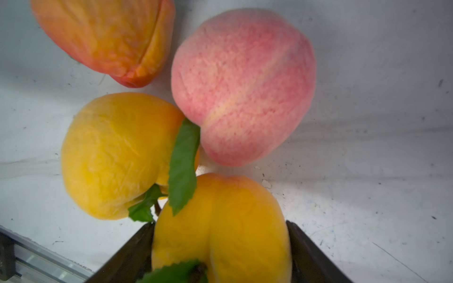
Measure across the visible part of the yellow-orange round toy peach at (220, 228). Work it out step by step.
True size ~ 6.5 cm
Endpoints: (155, 228), (286, 228)
Size in the image = 286 - 155 = 131 px
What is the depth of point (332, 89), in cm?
11.4
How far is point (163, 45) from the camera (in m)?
0.106
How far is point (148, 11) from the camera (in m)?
0.090
